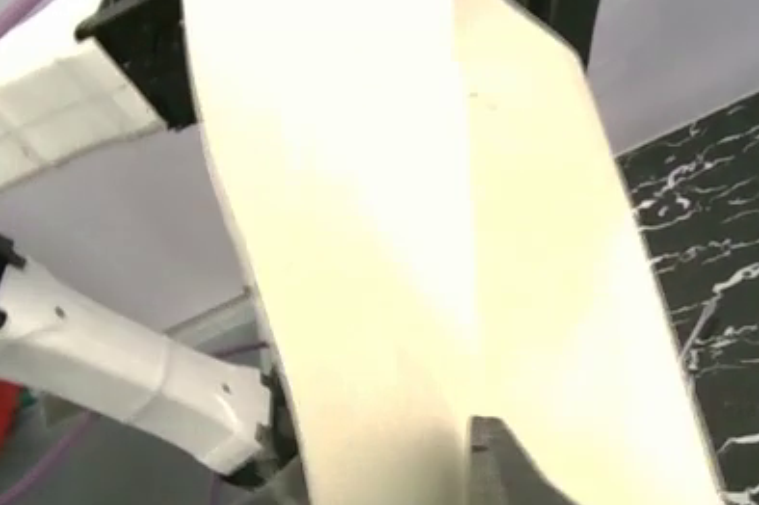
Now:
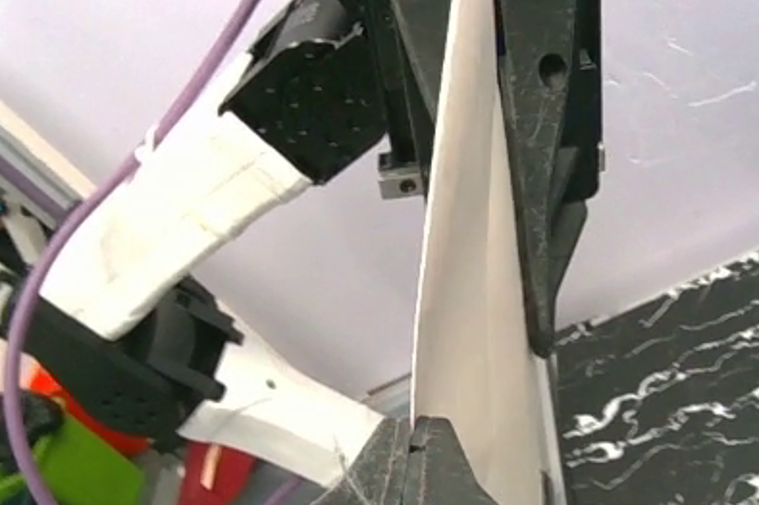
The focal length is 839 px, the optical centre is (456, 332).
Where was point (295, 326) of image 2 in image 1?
[60, 270]
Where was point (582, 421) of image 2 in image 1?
hidden
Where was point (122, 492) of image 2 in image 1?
out of view
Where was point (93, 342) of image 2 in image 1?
out of view
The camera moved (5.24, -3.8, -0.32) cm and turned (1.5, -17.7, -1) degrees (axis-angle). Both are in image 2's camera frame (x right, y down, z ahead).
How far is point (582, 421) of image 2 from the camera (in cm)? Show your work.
Match in image 1: hidden, so can't triangulate
Depth by eye ~ 78.7 cm
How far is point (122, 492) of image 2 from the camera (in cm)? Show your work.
Match in image 1: out of view, so can't triangulate
Depth by eye ~ 253.1 cm
